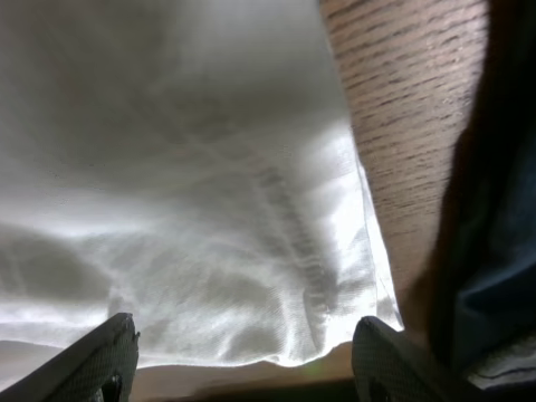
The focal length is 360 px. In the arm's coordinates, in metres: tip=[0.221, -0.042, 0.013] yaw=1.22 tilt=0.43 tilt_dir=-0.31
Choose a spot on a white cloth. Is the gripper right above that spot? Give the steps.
White cloth: at (127, 176)
Going straight down, the gripper lands at: (243, 257)
Offset right in the image ~ -0.027 m
Offset up in the image ~ 0.034 m
Image right, in the arm's axes = (cos(yaw), sin(yaw)) = (cos(1.22), sin(1.22)) = (0.344, 0.939)
Image up, in the arm's axes = (-sin(yaw), cos(yaw)) = (-0.939, 0.344)
Move = offset right * image right + offset up * image up = -0.027 * (0.344, 0.939) + 0.034 * (-0.939, 0.344) = (-0.041, -0.014) m
Goal = tip + move = (0.221, -0.042) + (-0.041, -0.014) = (0.180, -0.056) m
Length of the move = sqrt((-0.041)**2 + (-0.014)**2) = 0.043 m
Lined up (within 0.02 m)? 0.043 >= 0.02, so no
